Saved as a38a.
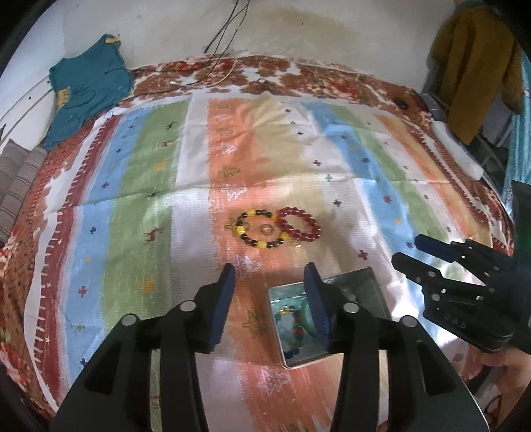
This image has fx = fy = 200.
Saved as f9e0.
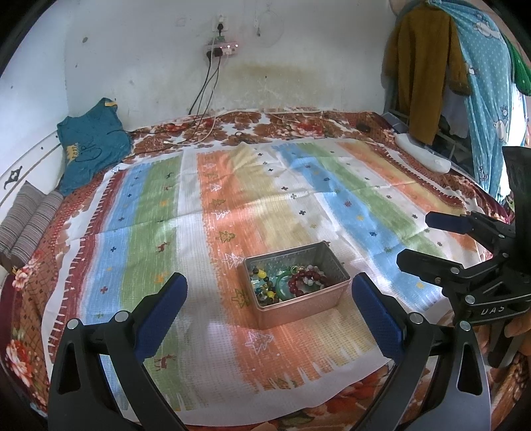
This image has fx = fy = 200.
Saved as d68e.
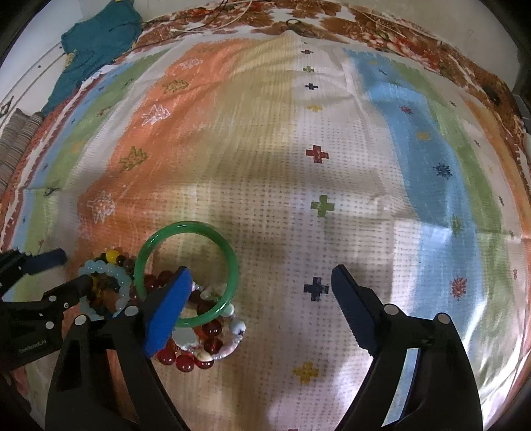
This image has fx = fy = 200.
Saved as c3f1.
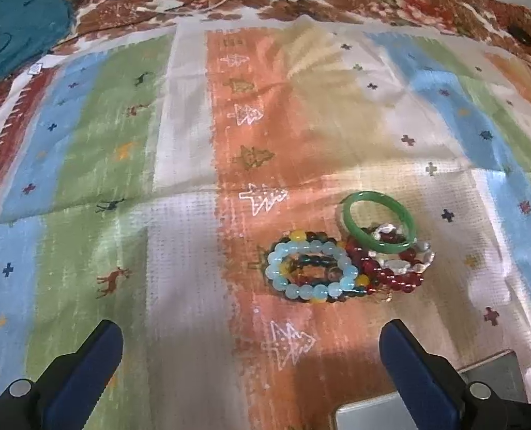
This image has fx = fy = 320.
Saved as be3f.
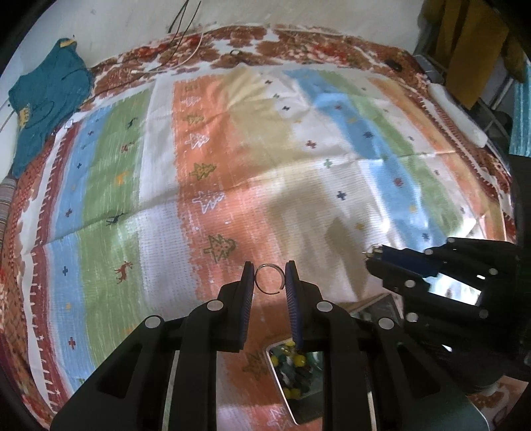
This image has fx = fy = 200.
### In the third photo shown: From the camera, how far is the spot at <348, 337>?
0.108 metres from the camera.

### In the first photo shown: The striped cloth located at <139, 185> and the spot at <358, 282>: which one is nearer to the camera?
The spot at <358, 282> sits closer.

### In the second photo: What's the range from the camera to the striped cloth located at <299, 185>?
That's 0.580 metres.

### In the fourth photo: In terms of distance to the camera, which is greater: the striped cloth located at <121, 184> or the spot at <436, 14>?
The spot at <436, 14> is deeper.

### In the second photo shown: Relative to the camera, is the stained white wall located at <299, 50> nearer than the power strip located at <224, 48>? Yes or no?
no

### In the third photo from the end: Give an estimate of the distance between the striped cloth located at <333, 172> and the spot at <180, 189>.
Roughly 0.121 metres in a straight line.

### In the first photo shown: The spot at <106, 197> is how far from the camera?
Estimated at 0.301 metres.

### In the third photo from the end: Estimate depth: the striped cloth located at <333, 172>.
Estimated at 0.156 metres.

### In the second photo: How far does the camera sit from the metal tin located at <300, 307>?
It's 0.258 metres away.

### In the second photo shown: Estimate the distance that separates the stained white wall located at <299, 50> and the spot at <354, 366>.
Roughly 1.338 metres in a straight line.

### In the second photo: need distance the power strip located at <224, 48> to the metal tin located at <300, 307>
Just about 1.105 metres.

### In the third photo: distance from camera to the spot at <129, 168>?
0.175 metres from the camera.

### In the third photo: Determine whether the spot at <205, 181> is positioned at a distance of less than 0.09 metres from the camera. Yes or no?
no

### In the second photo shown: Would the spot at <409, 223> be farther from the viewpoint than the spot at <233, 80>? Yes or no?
no

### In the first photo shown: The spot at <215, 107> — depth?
Estimated at 0.512 metres.

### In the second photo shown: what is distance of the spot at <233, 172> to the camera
Depth: 0.629 metres.

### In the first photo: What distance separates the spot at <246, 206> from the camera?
0.343 metres or so.

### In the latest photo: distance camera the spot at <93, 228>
Depth: 0.224 metres.

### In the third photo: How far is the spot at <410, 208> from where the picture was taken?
Somewhere near 0.138 metres.

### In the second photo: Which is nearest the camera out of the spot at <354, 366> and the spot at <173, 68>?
That would be the spot at <354, 366>.

